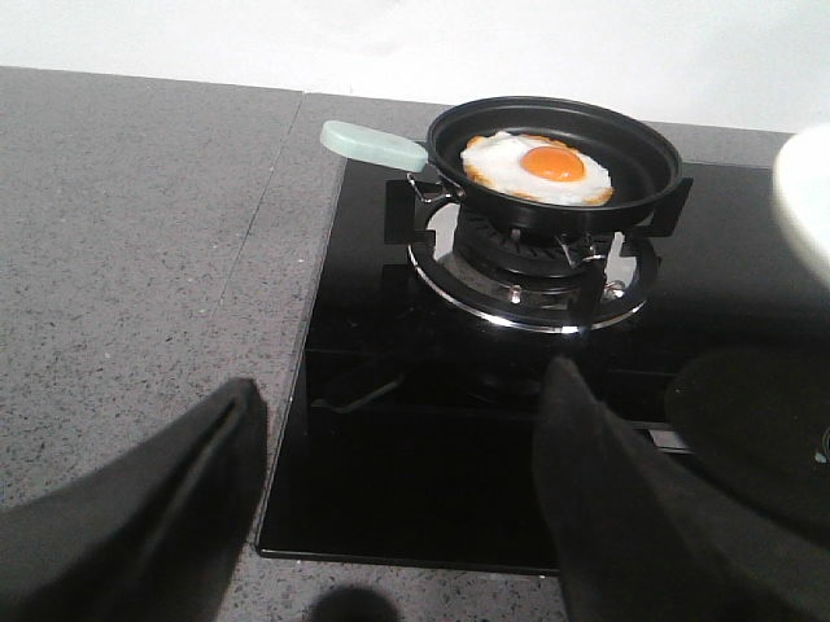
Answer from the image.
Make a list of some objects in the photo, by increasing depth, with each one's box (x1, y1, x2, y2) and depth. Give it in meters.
- black gas stove: [257, 161, 830, 574]; 0.333 m
- fried egg: [460, 131, 613, 206]; 0.416 m
- black frying pan: [322, 97, 689, 233]; 0.439 m

